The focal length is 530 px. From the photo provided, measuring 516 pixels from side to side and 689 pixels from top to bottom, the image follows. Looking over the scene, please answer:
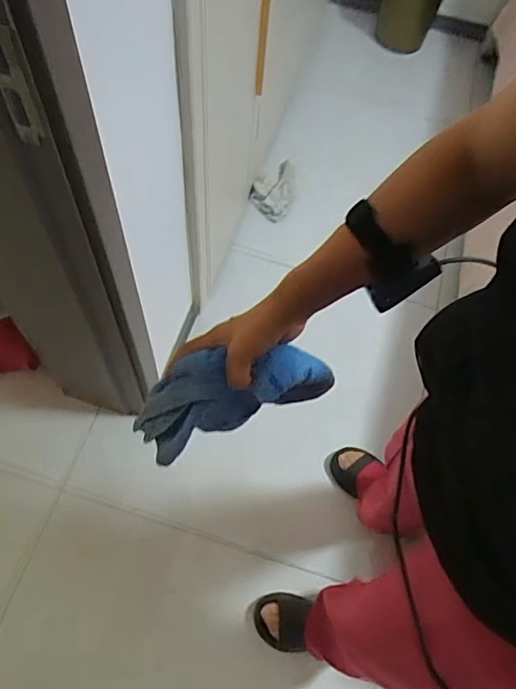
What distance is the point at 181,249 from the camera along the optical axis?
1.183 metres

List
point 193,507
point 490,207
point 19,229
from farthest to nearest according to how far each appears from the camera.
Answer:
1. point 193,507
2. point 19,229
3. point 490,207

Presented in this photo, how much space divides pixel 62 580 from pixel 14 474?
0.224m

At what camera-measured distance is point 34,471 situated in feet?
3.388

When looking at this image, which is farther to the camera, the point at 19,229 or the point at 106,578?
the point at 106,578

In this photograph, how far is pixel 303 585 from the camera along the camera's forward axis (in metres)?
0.986

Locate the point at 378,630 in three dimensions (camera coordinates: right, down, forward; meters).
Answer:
(0.136, 0.321, 0.591)

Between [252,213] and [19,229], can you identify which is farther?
[252,213]

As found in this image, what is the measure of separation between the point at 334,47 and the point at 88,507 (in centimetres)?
126.2

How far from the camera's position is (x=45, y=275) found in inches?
32.76

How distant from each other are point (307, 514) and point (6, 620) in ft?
1.936

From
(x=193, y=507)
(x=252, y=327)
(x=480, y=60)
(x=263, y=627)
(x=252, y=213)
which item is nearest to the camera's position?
(x=252, y=327)

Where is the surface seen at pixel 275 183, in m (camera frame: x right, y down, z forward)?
(0.042, -0.390, 1.274)

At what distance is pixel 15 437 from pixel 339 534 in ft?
2.191

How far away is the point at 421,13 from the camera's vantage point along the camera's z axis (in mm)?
1385

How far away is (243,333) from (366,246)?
12.6 cm

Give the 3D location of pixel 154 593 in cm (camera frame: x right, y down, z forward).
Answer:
(-20.1, 48.7, 102.8)

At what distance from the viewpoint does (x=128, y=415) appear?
112.8 centimetres

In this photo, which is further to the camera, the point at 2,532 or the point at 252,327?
the point at 2,532

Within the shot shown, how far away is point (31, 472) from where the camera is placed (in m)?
1.031

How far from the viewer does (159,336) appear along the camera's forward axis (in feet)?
4.506

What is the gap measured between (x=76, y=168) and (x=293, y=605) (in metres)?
0.822

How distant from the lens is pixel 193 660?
0.986 m
